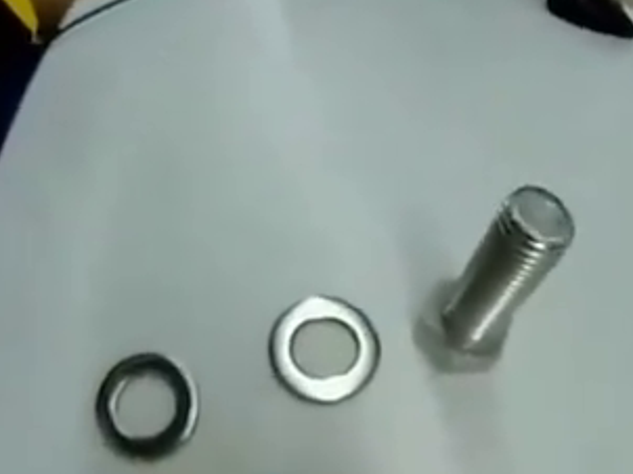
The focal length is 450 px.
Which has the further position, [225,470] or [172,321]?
[172,321]

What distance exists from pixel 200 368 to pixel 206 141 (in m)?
0.109

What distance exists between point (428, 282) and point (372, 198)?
0.143 feet

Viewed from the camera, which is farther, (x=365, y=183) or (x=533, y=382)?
(x=365, y=183)

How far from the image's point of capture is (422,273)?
0.162 meters

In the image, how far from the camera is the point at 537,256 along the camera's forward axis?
93mm

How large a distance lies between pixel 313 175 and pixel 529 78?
17.1cm

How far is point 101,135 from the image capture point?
0.207m

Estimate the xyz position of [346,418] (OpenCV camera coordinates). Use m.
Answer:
(0.010, 0.056, 0.129)

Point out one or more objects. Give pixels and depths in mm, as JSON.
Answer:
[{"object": "bolt", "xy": [504, 275], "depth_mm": 104}, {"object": "large washers", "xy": [149, 401], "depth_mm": 130}]

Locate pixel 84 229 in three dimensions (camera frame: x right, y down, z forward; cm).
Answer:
(-9.7, -0.6, 17.1)

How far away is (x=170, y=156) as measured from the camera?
19.6 cm

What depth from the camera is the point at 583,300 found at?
0.517 ft

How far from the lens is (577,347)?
0.145 meters

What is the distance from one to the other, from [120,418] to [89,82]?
0.679ft

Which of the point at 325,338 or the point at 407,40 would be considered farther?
the point at 407,40

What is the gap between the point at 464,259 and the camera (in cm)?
16.6

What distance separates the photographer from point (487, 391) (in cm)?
13.5
